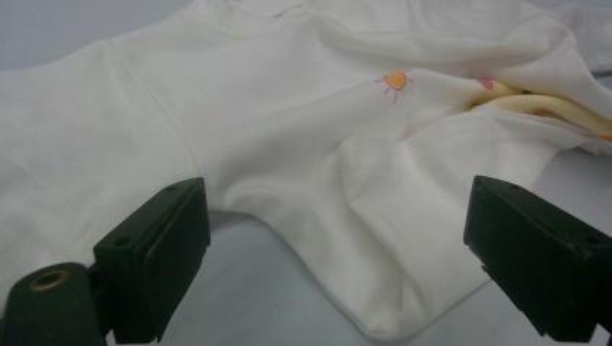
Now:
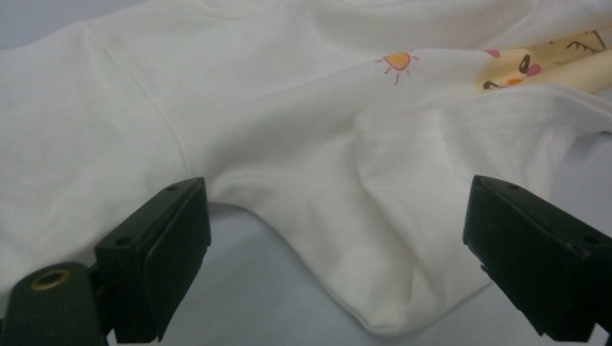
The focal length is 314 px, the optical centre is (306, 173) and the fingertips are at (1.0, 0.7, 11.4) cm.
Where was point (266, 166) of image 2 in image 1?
[273, 177]
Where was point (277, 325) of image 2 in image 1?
[282, 326]
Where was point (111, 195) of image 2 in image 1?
[133, 205]
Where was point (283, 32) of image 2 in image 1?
[290, 51]
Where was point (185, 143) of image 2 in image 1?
[200, 156]
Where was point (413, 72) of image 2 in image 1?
[409, 94]
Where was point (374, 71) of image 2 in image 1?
[374, 90]
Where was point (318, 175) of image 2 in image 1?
[321, 186]
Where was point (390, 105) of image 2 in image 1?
[388, 123]
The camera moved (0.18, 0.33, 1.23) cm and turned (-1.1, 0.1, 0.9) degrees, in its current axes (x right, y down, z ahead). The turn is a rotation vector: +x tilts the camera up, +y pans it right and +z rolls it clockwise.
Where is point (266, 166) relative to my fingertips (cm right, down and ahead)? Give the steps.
Same point in image 1: (273, 177)
Lens distortion: small
With the camera's turn undone = (273, 177) rotated by (1.1, -0.1, -0.9) degrees = (272, 171)
Disparity in x = 272 - 266 = 6 px, too small to triangulate
Depth ≈ 15.2 cm
Right of the camera = (x - centre x) * depth / focal length = (266 - 306) * 15.2 / 314 = -1.9 cm
Down from the camera = (y - centre y) * depth / focal length = (166 - 173) * 15.2 / 314 = -0.3 cm
Offset = (right, down, depth) - fingertips = (-1.9, -0.3, 15.2) - (1.0, 0.7, 11.4) = (-2.9, -1.0, 3.8) cm
Between the fingers? no
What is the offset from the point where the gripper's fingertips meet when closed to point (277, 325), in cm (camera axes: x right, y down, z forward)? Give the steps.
Same point in image 1: (282, 326)
Lens distortion: small
With the camera's turn undone = (282, 326) rotated by (1.1, -0.1, -0.9) degrees = (284, 319)
Disparity in x = 284 - 277 = 7 px, too small to triangulate
Depth ≈ 12.0 cm
Right of the camera = (x - centre x) * depth / focal length = (277 - 306) * 12.0 / 314 = -1.1 cm
Down from the camera = (y - centre y) * depth / focal length = (325 - 173) * 12.0 / 314 = 5.8 cm
Offset = (right, down, depth) - fingertips = (-1.1, 5.8, 12.0) - (1.0, 0.7, 11.4) = (-2.1, 5.1, 0.6) cm
Between the fingers? no
